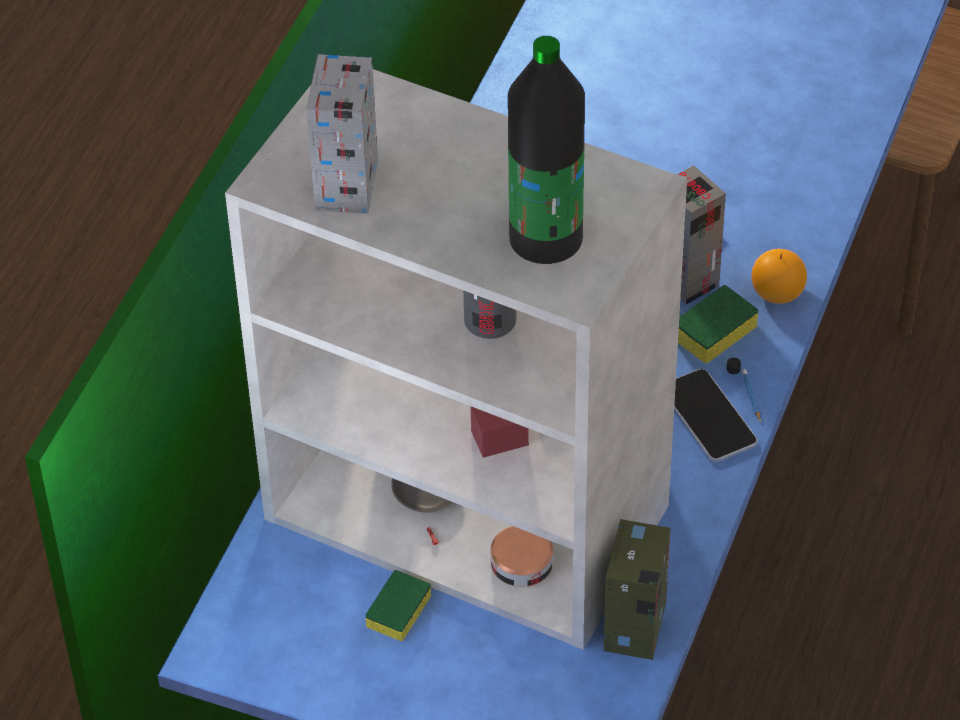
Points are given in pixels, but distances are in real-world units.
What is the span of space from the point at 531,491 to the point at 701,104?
3.338 feet

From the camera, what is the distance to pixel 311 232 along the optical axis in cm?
339.0

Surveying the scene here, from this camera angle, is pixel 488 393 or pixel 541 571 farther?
pixel 541 571

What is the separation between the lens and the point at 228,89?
18.991 feet

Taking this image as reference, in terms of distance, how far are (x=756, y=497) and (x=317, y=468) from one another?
134.4 centimetres

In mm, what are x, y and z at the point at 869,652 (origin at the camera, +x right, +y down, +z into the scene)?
(671, 504, 4843)

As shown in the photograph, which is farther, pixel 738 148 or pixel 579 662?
pixel 738 148

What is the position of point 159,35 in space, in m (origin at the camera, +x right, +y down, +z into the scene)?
(-0.672, -0.681, 5.899)

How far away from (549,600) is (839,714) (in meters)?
1.137

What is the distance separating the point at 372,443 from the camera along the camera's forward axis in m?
3.698

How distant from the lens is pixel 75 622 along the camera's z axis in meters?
3.703

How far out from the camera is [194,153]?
5668mm

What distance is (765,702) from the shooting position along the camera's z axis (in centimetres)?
477.9

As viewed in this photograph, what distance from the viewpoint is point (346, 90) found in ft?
10.771

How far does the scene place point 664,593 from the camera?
12.300 ft

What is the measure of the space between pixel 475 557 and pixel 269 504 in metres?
0.294

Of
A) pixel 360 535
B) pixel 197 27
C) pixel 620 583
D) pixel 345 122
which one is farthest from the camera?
pixel 197 27
